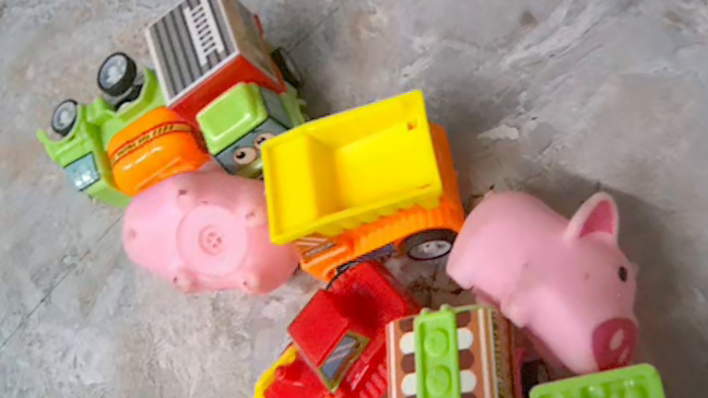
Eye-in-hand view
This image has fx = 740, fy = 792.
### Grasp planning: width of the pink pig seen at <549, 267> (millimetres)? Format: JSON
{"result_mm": 36}

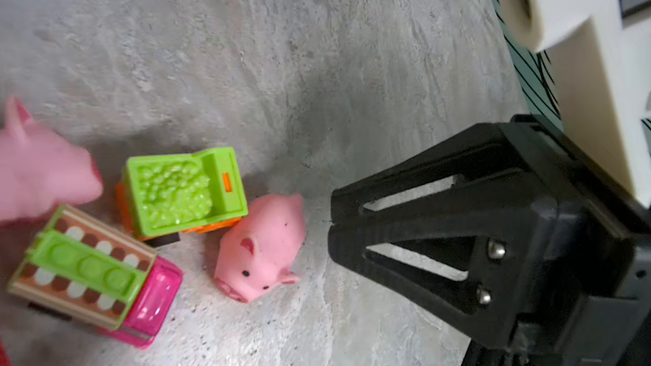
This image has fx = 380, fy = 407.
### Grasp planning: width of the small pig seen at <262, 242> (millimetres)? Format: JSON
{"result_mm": 33}

